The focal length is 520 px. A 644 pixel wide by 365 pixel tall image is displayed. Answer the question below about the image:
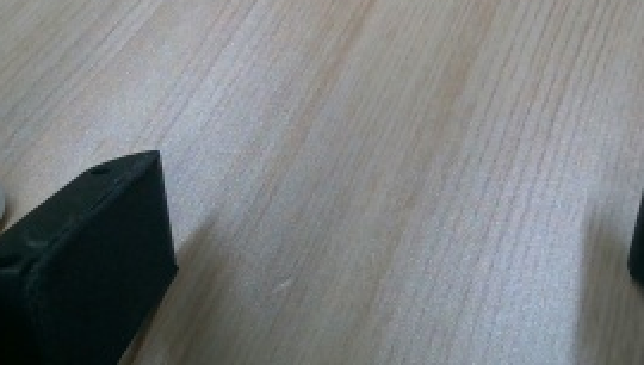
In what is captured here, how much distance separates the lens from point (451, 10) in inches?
4.87

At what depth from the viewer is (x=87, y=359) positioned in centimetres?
7.0

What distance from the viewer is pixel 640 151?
0.349ft

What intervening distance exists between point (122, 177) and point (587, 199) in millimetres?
88

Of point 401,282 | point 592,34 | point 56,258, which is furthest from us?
point 592,34

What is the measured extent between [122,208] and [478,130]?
0.07 m

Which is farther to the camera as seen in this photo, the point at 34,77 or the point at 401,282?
the point at 34,77

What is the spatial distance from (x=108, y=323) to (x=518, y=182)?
0.261 feet

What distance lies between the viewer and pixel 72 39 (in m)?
0.13

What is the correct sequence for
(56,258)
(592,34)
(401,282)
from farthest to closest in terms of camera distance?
1. (592,34)
2. (401,282)
3. (56,258)

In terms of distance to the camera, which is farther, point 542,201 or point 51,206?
point 542,201

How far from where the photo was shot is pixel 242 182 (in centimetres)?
10.9

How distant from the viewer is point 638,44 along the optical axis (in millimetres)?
117

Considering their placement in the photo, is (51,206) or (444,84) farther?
(444,84)

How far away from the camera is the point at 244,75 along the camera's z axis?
0.12m

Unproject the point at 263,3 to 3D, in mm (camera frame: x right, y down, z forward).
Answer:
(-14, -44, 128)

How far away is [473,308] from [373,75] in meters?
0.06

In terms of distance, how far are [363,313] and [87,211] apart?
0.168 ft

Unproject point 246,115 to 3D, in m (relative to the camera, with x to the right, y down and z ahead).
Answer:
(-0.016, -0.015, 0.115)

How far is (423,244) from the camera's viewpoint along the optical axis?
0.333 feet

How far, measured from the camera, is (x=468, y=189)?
0.10 metres

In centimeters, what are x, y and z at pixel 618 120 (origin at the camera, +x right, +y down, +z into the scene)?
(6.6, -1.4, 11.0)
